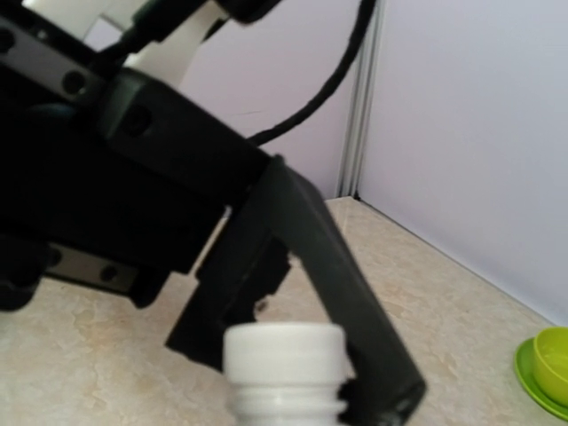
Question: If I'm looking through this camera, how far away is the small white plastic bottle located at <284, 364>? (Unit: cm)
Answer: About 8.0 centimetres.

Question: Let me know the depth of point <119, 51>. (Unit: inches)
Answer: Estimated at 4.4 inches.

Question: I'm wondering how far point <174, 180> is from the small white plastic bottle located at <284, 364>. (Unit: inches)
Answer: approx 2.4 inches

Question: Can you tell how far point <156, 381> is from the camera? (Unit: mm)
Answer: Roughly 450 millimetres.

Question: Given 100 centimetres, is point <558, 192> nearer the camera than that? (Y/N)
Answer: Y

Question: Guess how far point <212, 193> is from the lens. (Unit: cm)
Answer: It's about 12.4 centimetres away.

